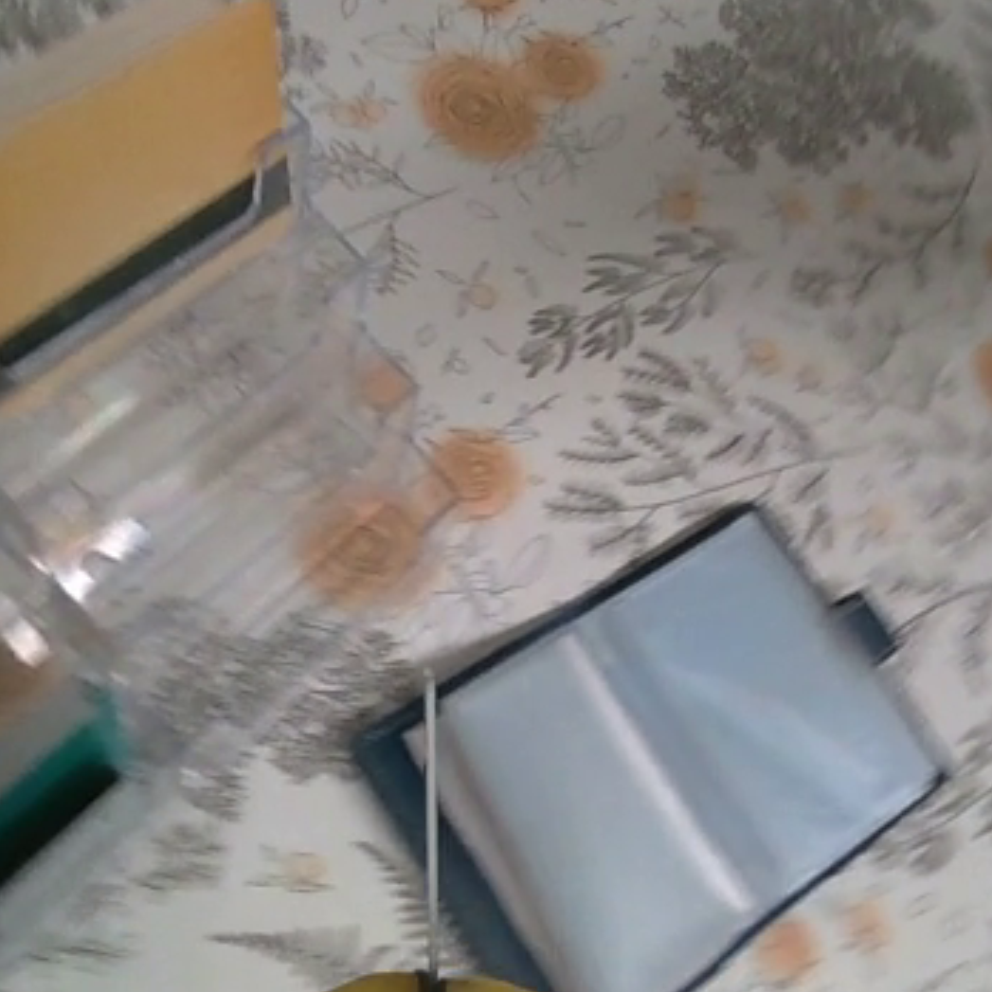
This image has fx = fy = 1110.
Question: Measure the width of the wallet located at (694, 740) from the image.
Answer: 10.2 cm

